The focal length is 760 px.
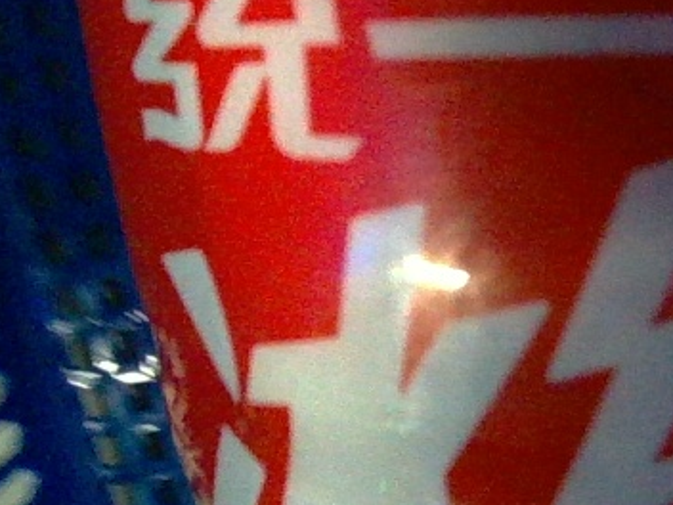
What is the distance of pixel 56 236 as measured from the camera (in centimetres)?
20.2

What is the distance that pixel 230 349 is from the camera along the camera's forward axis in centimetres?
6.6

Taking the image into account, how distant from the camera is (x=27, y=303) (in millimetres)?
205

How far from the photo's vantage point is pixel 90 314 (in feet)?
0.67
